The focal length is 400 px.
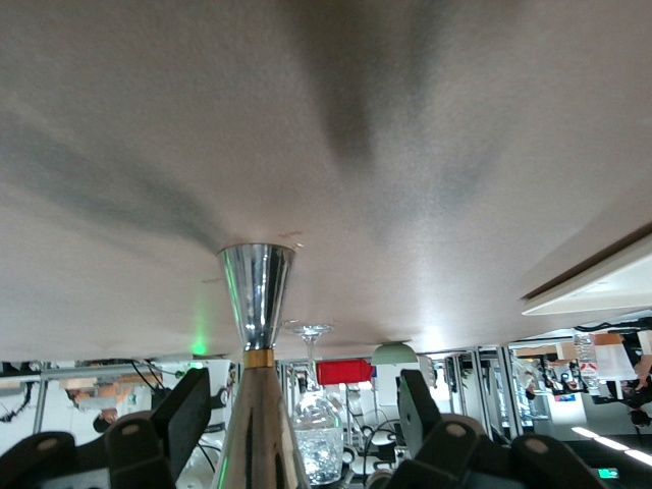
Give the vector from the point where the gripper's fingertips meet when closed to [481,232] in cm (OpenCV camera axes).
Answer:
(8.5, -7.0, 2.9)

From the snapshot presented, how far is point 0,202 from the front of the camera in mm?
129

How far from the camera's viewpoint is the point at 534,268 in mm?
279

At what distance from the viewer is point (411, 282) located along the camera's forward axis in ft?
0.983

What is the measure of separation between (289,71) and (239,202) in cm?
6.8

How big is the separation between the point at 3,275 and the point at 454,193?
0.233m

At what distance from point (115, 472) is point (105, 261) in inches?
5.37

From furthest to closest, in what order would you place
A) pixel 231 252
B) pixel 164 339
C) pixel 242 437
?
pixel 164 339
pixel 231 252
pixel 242 437

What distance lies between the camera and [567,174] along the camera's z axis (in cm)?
13.6

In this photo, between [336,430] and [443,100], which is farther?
[336,430]

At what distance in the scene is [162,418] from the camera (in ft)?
0.387

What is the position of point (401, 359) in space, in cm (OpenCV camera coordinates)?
(19.8, 30.1, 107.8)

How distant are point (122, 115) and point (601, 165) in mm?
145

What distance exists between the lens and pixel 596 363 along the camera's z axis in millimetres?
1433

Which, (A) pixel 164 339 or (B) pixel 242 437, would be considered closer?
(B) pixel 242 437

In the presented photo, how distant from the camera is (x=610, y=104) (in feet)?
0.324

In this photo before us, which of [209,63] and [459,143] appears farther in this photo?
[459,143]

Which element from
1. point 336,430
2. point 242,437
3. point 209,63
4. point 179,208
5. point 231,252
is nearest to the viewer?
point 209,63

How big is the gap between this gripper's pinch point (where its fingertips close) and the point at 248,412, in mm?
27

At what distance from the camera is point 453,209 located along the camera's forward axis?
161 millimetres

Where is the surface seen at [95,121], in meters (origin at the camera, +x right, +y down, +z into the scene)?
(-0.055, -0.030, 0.092)

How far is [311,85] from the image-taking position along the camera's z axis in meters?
0.086

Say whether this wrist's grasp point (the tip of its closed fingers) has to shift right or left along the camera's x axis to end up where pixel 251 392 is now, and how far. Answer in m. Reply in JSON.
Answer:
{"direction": "left", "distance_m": 0.024}

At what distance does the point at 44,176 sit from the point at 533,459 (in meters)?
0.153

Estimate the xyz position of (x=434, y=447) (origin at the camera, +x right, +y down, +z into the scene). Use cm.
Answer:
(2.7, 5.1, 10.1)

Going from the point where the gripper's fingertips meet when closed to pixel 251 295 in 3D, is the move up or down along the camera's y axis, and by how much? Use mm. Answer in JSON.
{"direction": "up", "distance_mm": 39}

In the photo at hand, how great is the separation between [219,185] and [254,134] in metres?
0.032
